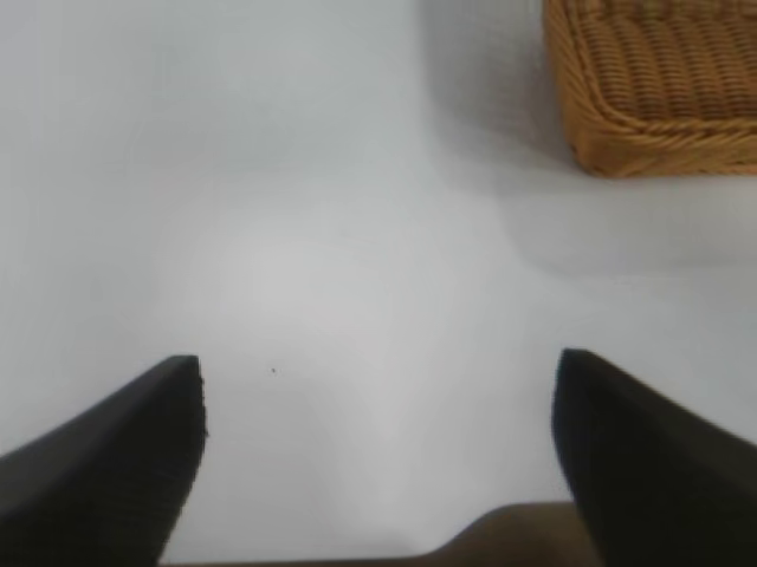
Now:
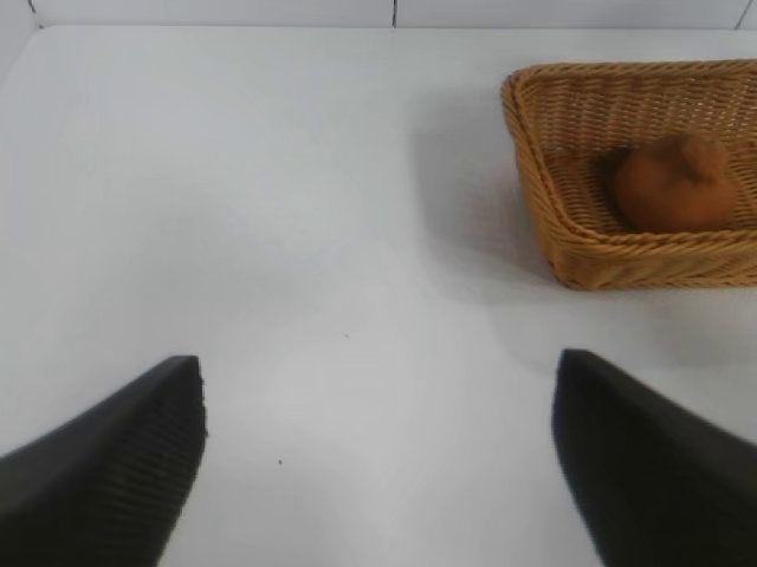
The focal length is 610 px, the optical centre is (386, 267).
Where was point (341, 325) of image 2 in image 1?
[336, 214]
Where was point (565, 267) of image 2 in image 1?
[591, 155]
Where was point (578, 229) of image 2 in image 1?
[614, 115]
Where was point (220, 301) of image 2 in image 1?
[200, 184]
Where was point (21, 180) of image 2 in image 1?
out of view
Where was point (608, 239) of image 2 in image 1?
[648, 127]
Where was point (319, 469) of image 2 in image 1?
[314, 373]
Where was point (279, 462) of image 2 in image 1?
[272, 370]
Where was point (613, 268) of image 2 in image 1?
[646, 159]
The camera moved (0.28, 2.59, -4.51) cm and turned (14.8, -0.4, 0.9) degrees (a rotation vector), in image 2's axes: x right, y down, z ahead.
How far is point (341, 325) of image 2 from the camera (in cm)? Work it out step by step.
Same point in image 1: (336, 214)
Lens distortion: small
With the camera's turn undone = (336, 214) rotated by (-14.8, 0.4, -0.9) degrees = (340, 373)
Disparity in y = 373 - 325 = 48 px
Pixels from centre = 373 - 267 = 106 px
Depth = (focal length × move down - pixels from centre × move ahead) / disparity = (610 × 2.59 - 106 × (-4.51)) / 48 = (1579.9 - (-478.06)) / 48 = 2057.96 / 48 = 42.9 cm
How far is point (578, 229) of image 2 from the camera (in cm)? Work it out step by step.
Same point in image 1: (614, 115)
Lens distortion: small
With the camera's turn undone = (614, 115) rotated by (-14.8, 0.4, -0.9) degrees = (611, 272)
Disparity in y = 272 - 229 = 43 px
Pixels from centre = 272 - 267 = 5 px
Depth = (focal length × move down - pixels from centre × move ahead) / disparity = (610 × 2.59 - 5 × (-4.51)) / 43 = (1579.9 - (-22.55)) / 43 = 1602.45 / 43 = 37.3 cm
